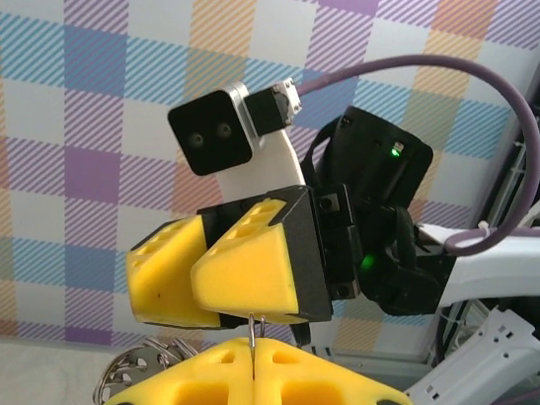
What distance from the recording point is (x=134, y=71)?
1.880ft

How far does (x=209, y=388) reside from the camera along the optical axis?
70mm

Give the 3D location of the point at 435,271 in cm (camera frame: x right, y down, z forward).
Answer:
(12.7, 5.3, 30.1)

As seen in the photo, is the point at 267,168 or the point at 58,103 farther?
the point at 58,103

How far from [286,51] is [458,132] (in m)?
0.320

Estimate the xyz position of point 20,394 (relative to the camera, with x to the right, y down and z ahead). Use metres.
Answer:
(-0.371, 0.285, 0.544)

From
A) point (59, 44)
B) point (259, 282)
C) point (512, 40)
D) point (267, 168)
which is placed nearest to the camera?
point (259, 282)

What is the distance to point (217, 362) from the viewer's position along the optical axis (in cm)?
7.7

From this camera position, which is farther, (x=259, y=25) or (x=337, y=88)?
(x=337, y=88)

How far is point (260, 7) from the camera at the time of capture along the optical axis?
0.561 meters

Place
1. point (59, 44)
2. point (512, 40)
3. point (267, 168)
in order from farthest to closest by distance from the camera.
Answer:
point (512, 40) → point (59, 44) → point (267, 168)

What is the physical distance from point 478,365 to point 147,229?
1.695ft

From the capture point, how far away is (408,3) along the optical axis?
0.583 meters

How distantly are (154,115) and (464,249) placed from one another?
1.553 feet

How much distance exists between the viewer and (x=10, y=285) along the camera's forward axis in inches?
26.50

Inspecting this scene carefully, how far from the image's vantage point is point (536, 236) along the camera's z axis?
0.368 metres

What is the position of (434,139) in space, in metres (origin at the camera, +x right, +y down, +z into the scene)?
(0.276, -0.105, 0.664)

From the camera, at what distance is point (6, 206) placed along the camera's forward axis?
0.623m

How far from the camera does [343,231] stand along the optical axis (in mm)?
194

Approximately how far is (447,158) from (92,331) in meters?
0.726

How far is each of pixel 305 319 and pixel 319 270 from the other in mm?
26

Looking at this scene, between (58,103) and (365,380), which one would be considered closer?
(365,380)

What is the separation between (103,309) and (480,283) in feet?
2.082
